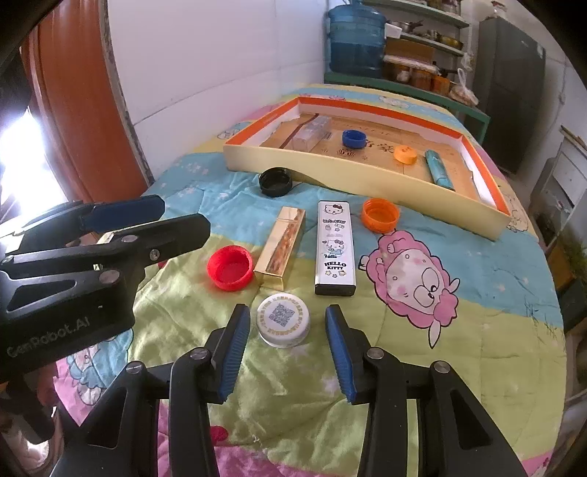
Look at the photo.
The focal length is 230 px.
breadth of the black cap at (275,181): 0.031 m
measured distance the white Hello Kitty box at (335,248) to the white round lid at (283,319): 0.059 m
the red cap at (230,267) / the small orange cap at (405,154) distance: 0.226 m
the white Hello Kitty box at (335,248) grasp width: 0.025 m
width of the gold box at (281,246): 0.020 m
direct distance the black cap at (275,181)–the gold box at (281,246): 0.086 m
